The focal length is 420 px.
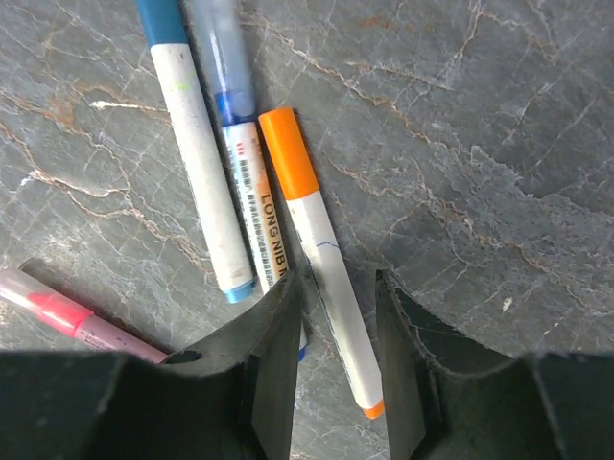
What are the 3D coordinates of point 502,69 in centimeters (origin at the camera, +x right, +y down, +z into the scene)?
(6.3, -5.2, 12.9)

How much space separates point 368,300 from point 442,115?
0.073 meters

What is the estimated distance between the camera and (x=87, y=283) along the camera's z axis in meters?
0.181

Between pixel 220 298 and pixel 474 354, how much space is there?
4.64 inches

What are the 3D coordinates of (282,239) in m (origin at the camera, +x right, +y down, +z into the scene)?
(-0.009, 0.003, 0.158)

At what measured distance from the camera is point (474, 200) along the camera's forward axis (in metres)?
0.142

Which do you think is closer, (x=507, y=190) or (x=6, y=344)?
(x=507, y=190)

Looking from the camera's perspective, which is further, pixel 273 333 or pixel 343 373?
pixel 343 373

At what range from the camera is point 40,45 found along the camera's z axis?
0.157 m

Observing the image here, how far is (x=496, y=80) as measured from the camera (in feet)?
0.427

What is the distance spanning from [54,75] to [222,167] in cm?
7.0

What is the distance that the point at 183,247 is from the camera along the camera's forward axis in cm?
16.8

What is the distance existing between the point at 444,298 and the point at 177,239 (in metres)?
0.106

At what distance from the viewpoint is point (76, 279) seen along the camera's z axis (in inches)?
7.16

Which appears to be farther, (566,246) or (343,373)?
(343,373)

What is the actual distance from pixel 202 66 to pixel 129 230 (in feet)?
0.233

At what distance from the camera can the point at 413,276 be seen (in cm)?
15.3

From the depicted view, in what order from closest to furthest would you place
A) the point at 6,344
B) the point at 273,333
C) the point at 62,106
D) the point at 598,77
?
the point at 273,333
the point at 598,77
the point at 62,106
the point at 6,344

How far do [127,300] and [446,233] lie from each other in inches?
5.24

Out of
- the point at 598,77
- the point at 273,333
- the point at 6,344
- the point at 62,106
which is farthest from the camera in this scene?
the point at 6,344

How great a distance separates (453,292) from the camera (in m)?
0.152

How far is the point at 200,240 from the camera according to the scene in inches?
6.53

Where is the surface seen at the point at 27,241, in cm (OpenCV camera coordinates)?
(-11.5, 0.5, 18.1)
